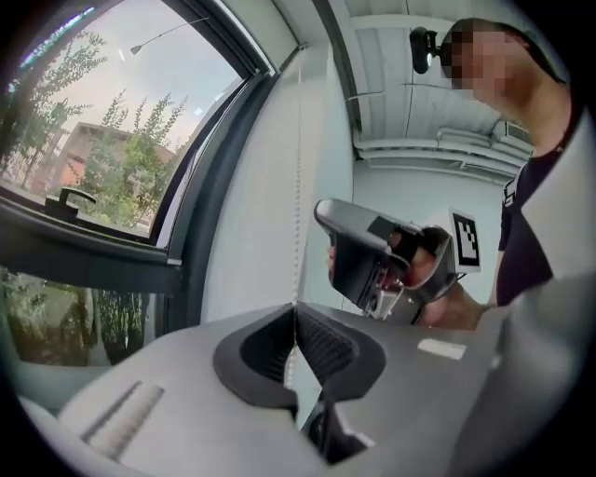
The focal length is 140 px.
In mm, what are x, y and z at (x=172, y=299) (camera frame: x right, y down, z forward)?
(-314, 164, 278)

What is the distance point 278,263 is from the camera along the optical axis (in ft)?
0.692

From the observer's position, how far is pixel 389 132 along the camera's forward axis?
52.74 inches

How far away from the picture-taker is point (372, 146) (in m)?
1.332

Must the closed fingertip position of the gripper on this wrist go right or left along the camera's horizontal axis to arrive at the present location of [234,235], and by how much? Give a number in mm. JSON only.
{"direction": "left", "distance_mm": 129}

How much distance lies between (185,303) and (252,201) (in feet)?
0.888

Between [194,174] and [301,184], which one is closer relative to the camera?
[301,184]

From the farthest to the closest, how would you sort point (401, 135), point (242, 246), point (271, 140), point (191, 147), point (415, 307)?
1. point (401, 135)
2. point (191, 147)
3. point (271, 140)
4. point (242, 246)
5. point (415, 307)

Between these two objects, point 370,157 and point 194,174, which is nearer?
point 194,174

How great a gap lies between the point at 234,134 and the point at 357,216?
40.3 cm

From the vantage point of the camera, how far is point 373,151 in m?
1.456

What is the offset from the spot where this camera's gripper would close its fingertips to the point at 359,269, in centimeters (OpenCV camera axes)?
(7.0, -1.4, 4.6)

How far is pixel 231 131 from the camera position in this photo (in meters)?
0.328

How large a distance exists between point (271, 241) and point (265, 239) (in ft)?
0.040

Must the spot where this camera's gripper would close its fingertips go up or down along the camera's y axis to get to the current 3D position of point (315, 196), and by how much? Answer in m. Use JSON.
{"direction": "up", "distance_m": 0.117}

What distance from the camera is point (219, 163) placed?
1.005 feet

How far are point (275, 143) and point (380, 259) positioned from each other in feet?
1.021

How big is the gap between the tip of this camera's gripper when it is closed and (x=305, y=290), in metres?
0.097

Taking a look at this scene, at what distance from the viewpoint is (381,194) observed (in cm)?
158.2

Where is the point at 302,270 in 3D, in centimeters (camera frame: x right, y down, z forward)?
(1.1, 4.8, 19.1)

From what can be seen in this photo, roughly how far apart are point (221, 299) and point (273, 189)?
240 mm

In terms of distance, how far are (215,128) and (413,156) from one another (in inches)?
80.35

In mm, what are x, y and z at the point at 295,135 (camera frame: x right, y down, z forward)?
(3, -213, 261)

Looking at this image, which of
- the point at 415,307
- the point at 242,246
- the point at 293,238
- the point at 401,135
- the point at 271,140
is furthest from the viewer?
the point at 401,135

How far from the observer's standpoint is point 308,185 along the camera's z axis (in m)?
0.219

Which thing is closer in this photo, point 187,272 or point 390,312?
point 390,312

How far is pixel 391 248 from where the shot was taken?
114 millimetres
